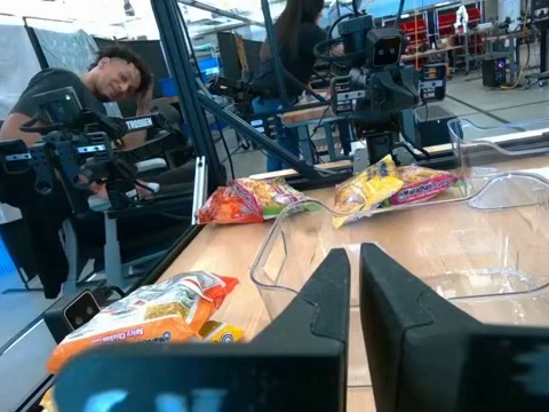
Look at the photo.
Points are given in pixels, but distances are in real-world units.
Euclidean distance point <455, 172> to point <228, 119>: 44.8 centimeters
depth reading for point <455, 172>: 65.1 centimeters
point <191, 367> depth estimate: 3.6 centimeters
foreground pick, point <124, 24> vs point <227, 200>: Point <227, 200>
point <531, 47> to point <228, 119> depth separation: 384.9 centimeters
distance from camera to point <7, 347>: 211.0 centimeters
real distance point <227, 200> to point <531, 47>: 566.5 centimeters
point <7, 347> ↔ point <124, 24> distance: 331.6 centimeters
